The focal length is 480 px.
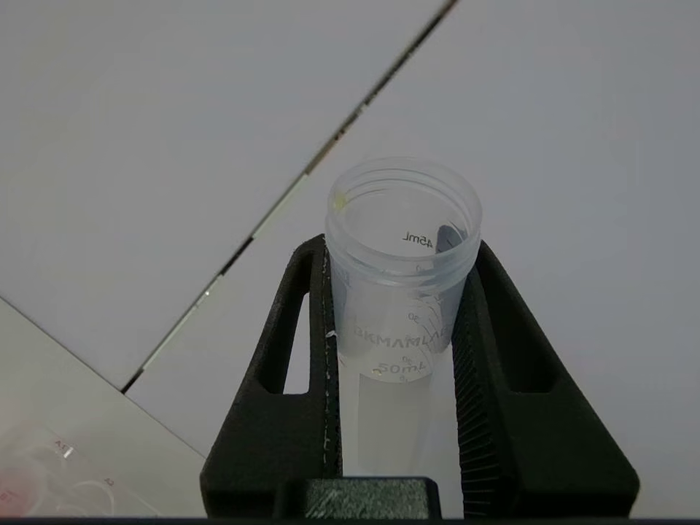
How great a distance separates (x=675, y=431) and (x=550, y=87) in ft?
0.887

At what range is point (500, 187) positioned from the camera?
30.2 cm

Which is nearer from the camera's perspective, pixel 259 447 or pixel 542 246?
pixel 259 447

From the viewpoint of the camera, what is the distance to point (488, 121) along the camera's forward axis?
28.7 centimetres

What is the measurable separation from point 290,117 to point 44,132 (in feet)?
0.567

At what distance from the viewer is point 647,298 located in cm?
31.5

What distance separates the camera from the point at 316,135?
27.0 centimetres

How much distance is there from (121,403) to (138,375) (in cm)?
3.1

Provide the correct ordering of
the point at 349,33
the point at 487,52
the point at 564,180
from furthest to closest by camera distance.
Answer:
the point at 564,180
the point at 487,52
the point at 349,33

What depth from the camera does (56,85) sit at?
0.296 meters

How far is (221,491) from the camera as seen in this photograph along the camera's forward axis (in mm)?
90

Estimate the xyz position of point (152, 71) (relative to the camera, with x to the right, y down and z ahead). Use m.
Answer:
(-0.115, -0.112, 0.277)

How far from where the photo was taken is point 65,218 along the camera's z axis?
13.26 inches

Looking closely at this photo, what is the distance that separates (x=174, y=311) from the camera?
0.349 m

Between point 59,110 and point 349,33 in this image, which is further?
point 59,110

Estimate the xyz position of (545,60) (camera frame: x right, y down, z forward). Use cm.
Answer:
(11.2, -11.6, 27.2)

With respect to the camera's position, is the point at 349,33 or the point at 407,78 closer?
the point at 349,33

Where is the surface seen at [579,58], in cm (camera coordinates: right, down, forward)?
(13.1, -11.6, 27.1)

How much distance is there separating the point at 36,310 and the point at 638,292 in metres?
0.457

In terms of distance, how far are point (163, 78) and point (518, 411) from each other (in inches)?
10.52

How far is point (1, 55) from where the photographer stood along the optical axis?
11.67 inches

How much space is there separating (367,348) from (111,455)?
12.12 inches

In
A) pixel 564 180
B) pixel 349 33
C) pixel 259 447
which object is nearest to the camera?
pixel 259 447
